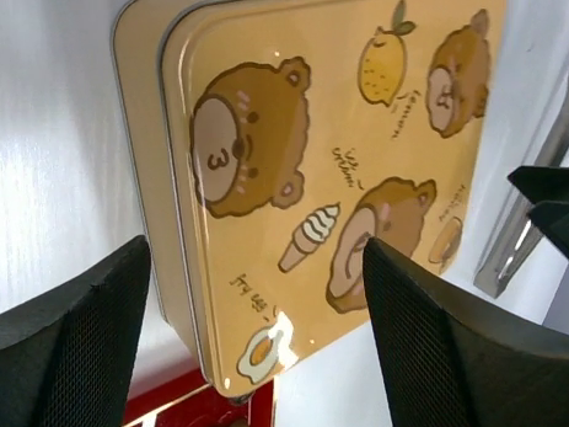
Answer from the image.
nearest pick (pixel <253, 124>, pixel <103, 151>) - pixel <253, 124>
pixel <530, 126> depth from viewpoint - 16.9 inches
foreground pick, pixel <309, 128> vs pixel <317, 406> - pixel <309, 128>
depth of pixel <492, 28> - 9.2 inches
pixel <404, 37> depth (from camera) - 7.8 inches
